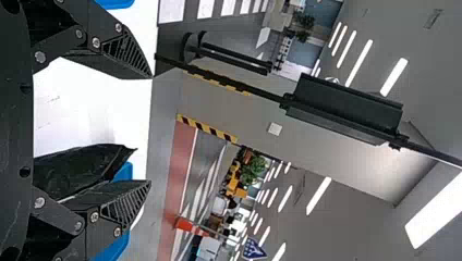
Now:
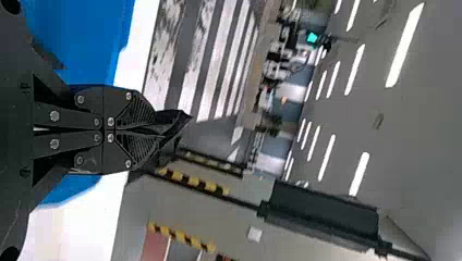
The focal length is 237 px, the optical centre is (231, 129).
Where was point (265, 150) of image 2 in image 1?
[291, 58]
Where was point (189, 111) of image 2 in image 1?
[212, 3]
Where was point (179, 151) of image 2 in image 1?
[203, 48]
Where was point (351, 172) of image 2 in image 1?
[382, 79]
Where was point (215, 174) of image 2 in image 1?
[239, 72]
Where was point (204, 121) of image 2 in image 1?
[229, 14]
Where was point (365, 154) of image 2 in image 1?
[402, 61]
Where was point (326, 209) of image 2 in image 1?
[350, 104]
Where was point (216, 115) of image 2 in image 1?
[242, 10]
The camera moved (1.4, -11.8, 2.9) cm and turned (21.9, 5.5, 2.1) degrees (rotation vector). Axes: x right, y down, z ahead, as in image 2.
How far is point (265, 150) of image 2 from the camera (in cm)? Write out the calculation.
Match in image 1: (291, 58)
Lens distortion: small
With the camera's turn undone = (291, 58) rotated by (-21.9, -5.5, -2.1) degrees = (264, 150)
Parallax in x = 264 - 265 = -1 px, too small to triangulate
Depth ≈ 1350.2 cm
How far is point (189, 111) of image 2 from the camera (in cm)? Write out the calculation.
Match in image 1: (212, 3)
Lens distortion: small
With the camera's turn undone = (212, 3) rotated by (-21.9, -5.5, -2.1) degrees = (189, 104)
Parallax in y = 104 - 111 = -7 px, too small to triangulate
Depth ≈ 293.2 cm
